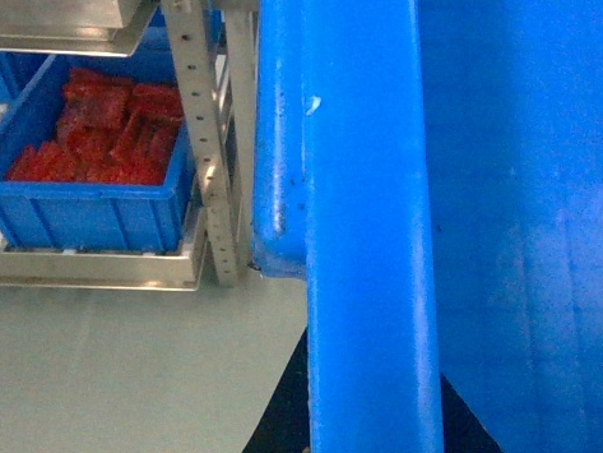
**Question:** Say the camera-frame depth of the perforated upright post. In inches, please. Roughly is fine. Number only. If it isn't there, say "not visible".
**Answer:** 33

